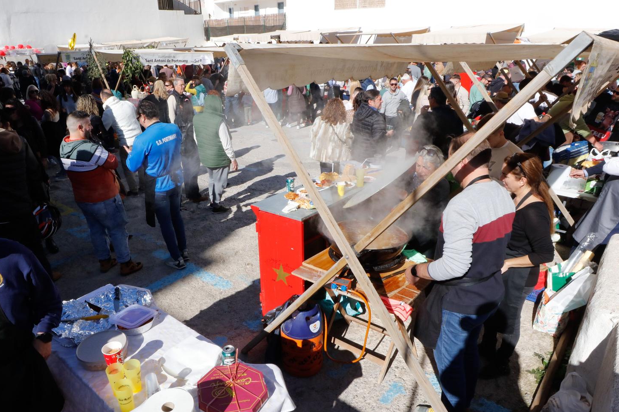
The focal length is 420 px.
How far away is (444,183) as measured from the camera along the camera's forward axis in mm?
4567

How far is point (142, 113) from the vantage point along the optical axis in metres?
4.60

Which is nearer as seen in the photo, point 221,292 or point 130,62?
point 221,292

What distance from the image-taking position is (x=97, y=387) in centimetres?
222

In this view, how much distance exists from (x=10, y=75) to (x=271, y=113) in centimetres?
2077

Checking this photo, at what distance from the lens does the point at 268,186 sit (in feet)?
28.2

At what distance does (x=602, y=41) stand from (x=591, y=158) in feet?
17.8

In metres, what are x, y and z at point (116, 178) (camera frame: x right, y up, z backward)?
(-2.32, 0.33, -4.82)

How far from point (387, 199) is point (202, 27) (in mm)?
35516

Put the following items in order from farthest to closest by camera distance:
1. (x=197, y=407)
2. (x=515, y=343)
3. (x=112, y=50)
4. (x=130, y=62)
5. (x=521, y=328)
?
(x=112, y=50) > (x=130, y=62) > (x=521, y=328) > (x=515, y=343) > (x=197, y=407)

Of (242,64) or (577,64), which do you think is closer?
(242,64)

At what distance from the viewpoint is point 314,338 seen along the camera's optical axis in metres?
3.56

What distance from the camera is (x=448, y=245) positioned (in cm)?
272

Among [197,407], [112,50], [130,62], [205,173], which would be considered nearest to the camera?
[197,407]

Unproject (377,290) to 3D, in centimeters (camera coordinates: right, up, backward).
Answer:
(57, -72, -365)

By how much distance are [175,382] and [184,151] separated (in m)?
6.15

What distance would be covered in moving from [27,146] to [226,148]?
2.90 meters

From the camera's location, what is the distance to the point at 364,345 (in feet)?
11.9

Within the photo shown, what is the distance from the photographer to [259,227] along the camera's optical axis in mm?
4068

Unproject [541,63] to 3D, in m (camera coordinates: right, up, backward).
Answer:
(5.19, 3.22, -10.19)

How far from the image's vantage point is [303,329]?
350 centimetres

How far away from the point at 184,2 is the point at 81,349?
39778mm
